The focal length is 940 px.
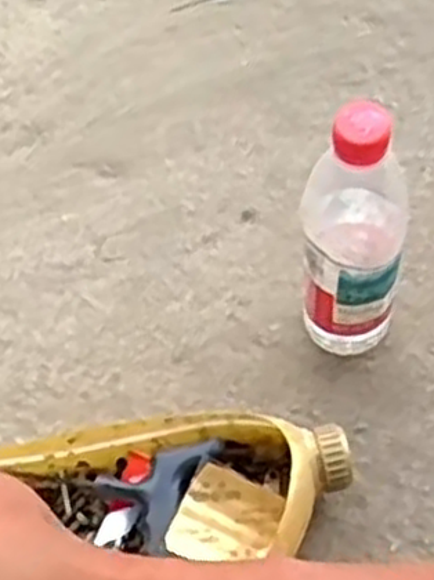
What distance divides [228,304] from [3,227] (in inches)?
7.18

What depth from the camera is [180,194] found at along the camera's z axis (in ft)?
2.400

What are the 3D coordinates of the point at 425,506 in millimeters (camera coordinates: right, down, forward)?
(136, 142, 601)

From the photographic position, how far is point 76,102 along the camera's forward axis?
2.549 feet

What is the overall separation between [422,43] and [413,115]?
64 millimetres

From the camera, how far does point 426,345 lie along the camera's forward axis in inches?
25.80

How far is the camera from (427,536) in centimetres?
59.3

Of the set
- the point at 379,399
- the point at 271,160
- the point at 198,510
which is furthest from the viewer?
the point at 271,160

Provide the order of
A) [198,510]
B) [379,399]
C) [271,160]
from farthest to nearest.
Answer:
1. [271,160]
2. [379,399]
3. [198,510]

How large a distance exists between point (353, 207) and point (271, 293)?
122 millimetres

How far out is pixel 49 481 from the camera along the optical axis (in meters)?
0.612

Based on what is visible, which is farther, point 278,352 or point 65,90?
point 65,90

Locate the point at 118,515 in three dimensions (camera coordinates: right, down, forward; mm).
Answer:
(-61, 141, 588)

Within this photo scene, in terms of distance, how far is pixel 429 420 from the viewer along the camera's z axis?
2.056 feet

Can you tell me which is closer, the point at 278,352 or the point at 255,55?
the point at 278,352

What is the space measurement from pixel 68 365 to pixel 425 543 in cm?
27.5

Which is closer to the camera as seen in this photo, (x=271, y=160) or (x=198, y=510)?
(x=198, y=510)

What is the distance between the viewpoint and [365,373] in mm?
653

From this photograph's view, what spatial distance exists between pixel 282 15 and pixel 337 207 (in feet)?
0.836

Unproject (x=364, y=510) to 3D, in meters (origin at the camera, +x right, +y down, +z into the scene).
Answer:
(0.096, 0.145, 0.605)

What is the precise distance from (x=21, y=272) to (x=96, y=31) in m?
0.228

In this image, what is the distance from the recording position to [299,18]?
78.0 cm

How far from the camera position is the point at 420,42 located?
74.3 centimetres
